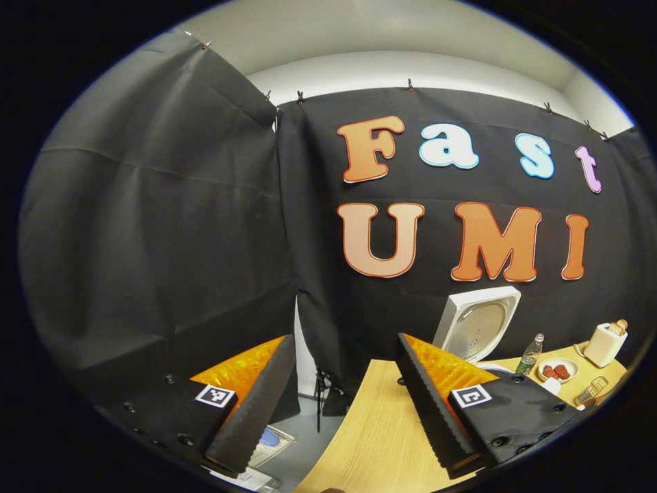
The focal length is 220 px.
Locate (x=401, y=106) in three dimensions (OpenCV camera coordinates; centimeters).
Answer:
(30.2, -69.3, 72.6)

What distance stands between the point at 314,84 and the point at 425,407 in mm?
1372

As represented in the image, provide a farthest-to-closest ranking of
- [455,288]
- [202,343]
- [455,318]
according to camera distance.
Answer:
[455,288], [202,343], [455,318]

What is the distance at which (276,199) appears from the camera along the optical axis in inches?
35.53

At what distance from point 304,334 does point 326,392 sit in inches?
20.26

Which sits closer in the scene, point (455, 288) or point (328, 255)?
point (455, 288)

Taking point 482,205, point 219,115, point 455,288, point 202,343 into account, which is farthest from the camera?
point 455,288

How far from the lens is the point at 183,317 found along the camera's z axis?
0.37m

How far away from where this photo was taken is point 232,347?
498 mm

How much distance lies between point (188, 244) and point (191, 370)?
326 millimetres

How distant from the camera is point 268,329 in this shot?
69.6 cm

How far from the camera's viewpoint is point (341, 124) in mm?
840

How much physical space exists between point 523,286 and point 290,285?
94.4 cm

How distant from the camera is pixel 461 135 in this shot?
25.11 inches

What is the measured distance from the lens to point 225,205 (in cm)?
58.5

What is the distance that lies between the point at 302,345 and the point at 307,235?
61.0cm

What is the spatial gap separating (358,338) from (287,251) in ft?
1.86

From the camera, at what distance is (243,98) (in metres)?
0.64

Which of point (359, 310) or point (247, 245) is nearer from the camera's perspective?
point (247, 245)

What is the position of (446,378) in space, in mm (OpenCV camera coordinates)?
(57, 74, 78)

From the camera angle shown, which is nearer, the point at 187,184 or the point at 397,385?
the point at 187,184

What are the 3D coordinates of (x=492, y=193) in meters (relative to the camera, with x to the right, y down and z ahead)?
(0.590, -0.224, 0.609)

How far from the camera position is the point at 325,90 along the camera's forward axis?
869mm
